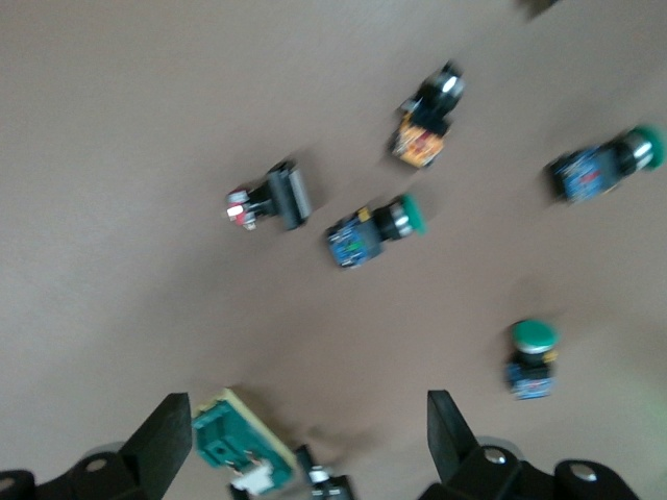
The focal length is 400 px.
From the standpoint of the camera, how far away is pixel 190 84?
1.010 ft

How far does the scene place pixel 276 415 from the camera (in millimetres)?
427

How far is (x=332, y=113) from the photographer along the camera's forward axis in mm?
322

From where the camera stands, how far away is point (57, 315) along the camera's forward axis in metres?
0.371

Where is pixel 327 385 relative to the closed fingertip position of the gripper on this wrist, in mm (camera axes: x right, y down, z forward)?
(2, 80, 255)

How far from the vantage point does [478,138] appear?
336 mm

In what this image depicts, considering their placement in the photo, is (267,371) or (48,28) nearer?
(48,28)

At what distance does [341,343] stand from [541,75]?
29.3 cm

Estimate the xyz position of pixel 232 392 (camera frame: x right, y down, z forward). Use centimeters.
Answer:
(-10.6, 14.4, 41.2)

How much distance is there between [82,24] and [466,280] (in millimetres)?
375

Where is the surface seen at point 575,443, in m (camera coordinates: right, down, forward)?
(0.284, 0.227, 0.473)

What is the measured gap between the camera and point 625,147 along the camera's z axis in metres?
0.324

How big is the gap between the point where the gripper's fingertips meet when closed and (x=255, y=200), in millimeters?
196

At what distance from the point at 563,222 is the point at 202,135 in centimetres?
32.6

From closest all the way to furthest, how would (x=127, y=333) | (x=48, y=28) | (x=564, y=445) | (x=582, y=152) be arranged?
1. (x=48, y=28)
2. (x=582, y=152)
3. (x=127, y=333)
4. (x=564, y=445)

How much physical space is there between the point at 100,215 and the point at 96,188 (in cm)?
2.3

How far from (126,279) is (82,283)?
0.130ft

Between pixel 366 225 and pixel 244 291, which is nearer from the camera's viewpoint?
pixel 366 225

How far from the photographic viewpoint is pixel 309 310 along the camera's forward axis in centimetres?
38.5

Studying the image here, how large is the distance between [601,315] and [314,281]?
296 millimetres

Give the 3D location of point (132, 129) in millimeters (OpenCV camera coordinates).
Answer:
(-161, -97, 317)

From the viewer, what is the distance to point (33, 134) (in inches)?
12.35

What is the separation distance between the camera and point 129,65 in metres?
0.300

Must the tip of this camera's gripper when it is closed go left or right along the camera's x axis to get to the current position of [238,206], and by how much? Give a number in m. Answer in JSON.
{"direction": "left", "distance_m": 0.068}

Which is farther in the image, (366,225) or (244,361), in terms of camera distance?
(244,361)

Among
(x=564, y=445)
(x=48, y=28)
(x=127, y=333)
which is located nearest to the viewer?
(x=48, y=28)

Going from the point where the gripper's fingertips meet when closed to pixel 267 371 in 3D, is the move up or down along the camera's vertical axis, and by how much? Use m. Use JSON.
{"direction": "down", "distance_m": 0.061}
